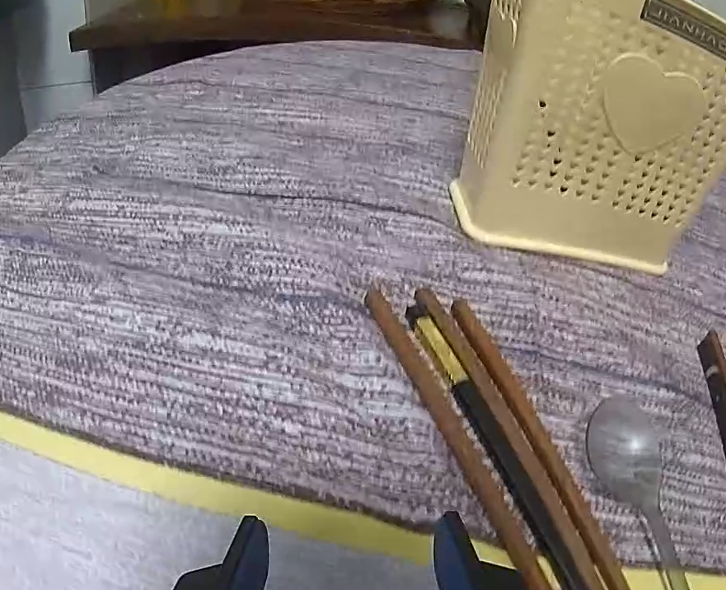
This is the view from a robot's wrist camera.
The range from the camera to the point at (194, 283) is 20.6 centimeters.
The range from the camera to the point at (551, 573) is 13.2 centimeters.
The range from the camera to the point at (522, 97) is 20.2 centimeters.
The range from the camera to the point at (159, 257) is 21.6 centimeters.
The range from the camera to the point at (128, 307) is 19.1 centimeters.
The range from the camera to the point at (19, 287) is 19.5 centimeters.
